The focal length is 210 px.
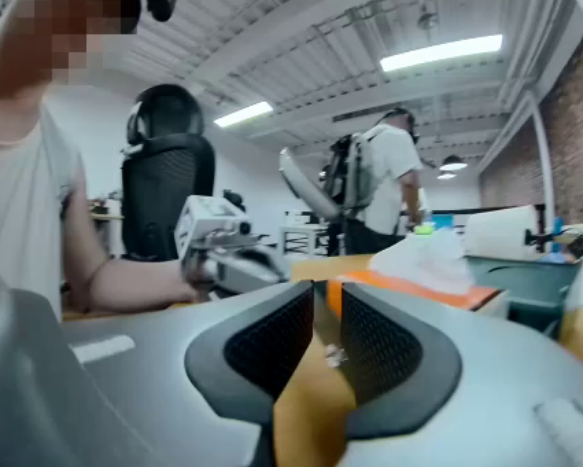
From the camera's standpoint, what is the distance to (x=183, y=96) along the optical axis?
1.610 feet

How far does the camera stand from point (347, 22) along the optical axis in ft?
4.825

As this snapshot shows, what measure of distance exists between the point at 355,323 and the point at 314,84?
3584 mm

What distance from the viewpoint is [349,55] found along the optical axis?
78.46 inches

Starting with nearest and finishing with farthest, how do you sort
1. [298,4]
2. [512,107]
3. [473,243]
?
[473,243], [298,4], [512,107]

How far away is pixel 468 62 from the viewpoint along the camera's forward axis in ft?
4.806

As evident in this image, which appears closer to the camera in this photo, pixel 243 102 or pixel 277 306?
pixel 277 306

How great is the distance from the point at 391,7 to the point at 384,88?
138.1 centimetres

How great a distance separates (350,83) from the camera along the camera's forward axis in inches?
100.91

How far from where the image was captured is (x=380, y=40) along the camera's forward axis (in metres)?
1.600

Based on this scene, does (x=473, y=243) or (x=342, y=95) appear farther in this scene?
(x=342, y=95)

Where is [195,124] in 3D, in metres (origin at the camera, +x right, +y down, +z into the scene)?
(-0.280, -0.287, 0.515)

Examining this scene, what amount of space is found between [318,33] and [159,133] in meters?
2.421

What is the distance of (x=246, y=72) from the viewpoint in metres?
2.578

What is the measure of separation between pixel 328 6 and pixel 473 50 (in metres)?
1.402

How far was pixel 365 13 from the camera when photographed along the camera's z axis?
50.19 inches

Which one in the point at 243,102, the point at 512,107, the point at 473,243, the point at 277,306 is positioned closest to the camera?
the point at 277,306

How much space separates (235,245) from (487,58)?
3430 mm

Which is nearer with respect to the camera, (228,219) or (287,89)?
(228,219)

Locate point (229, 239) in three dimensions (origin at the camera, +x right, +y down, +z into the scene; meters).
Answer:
(-0.080, 0.009, 0.276)

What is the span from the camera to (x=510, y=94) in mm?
1408

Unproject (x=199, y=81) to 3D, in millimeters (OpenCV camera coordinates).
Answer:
(-1536, -2217, 2612)

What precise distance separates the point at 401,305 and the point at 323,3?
2.175 m
